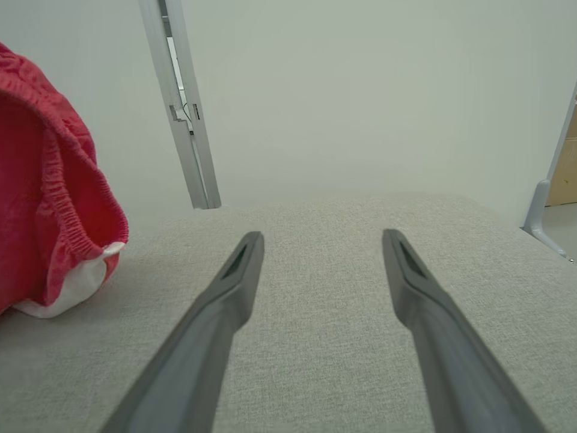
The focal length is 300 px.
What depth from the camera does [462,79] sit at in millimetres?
689

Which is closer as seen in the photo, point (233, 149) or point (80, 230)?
point (80, 230)

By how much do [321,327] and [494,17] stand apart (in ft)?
2.646

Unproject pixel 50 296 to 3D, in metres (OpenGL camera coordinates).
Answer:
(-0.204, -0.069, -0.263)

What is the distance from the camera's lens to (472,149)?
772mm

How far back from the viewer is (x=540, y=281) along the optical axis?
0.285 m

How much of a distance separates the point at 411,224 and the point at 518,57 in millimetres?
626

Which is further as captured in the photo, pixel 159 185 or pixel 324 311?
pixel 159 185

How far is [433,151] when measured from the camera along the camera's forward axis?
77.0 centimetres

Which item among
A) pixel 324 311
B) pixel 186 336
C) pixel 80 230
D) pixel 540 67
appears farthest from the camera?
pixel 540 67

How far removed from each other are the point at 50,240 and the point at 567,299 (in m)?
0.469

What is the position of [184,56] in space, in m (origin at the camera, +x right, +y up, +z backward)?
(-0.226, 0.348, -0.656)

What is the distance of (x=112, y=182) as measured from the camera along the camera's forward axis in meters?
0.770

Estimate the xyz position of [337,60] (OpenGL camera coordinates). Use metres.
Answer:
(0.112, 0.356, -0.665)

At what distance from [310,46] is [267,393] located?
0.672 meters

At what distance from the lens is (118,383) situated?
226mm

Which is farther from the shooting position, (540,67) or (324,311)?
(540,67)

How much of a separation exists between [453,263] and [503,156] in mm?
667

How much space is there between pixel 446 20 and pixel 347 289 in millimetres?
689

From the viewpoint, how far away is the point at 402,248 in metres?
0.092

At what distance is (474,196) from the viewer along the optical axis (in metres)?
0.837

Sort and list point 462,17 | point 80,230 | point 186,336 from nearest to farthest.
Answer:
point 186,336 < point 80,230 < point 462,17

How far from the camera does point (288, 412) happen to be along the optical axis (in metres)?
0.200
